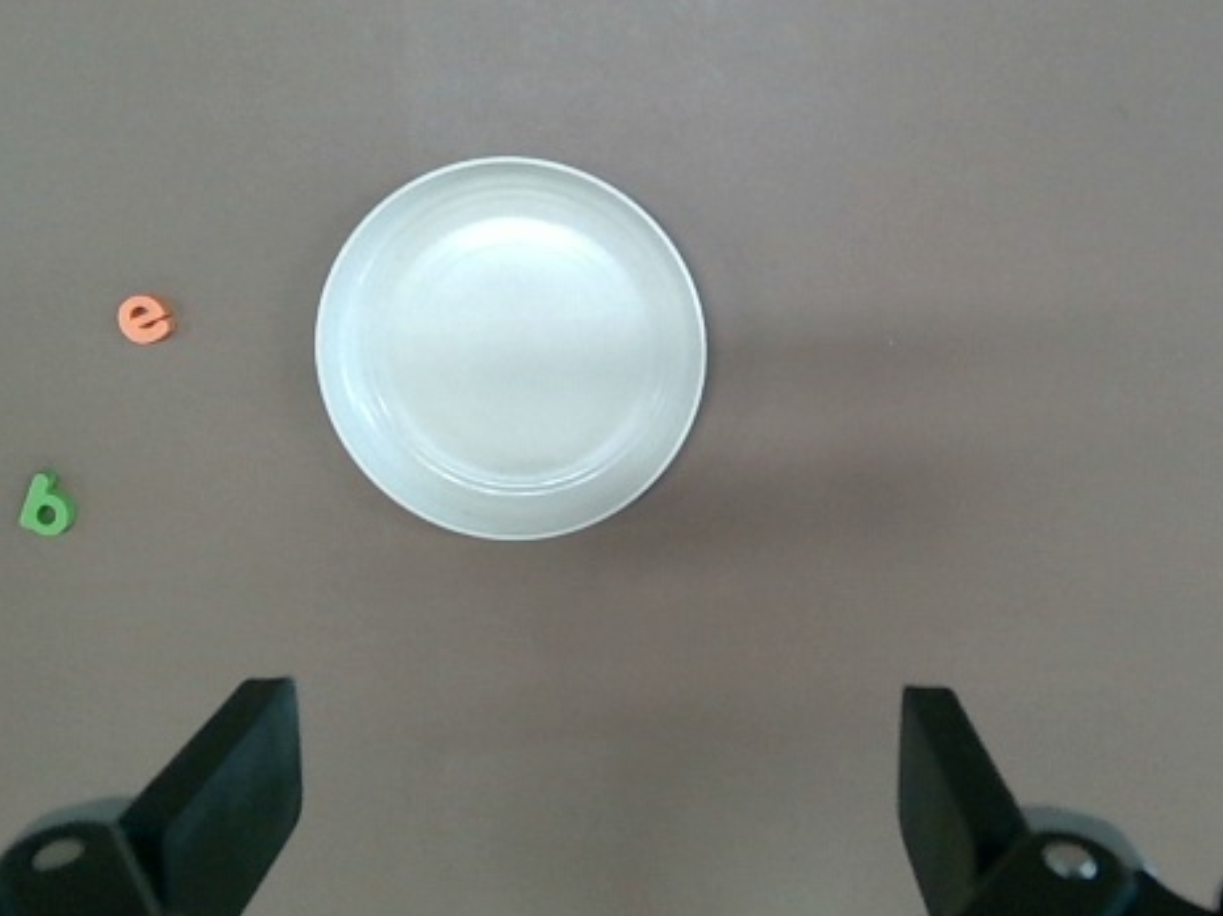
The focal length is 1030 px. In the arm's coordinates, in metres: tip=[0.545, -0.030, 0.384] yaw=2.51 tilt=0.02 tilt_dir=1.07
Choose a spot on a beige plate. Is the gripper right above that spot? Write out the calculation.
Beige plate: at (514, 350)
Going straight down, the gripper lands at: (647, 351)
Gap right in the image: about -0.069 m
Gap up in the image: about 0.001 m
Image right, in the arm's axes = (cos(yaw), sin(yaw)) = (cos(2.51), sin(2.51)) = (-0.807, 0.590)
Image up, in the arm's axes = (-sin(yaw), cos(yaw)) = (-0.590, -0.807)
Move = gap right * image right + gap up * image up = -0.069 * (-0.807, 0.590) + 0.001 * (-0.590, -0.807) = (0.055, -0.042) m
Goal = tip + move = (0.545, -0.030) + (0.055, -0.042) = (0.600, -0.072) m
Length of the move = sqrt(0.055^2 + (-0.042)^2) = 0.069 m
Lined up (within 0.02 m)? 0.069 >= 0.02, so no
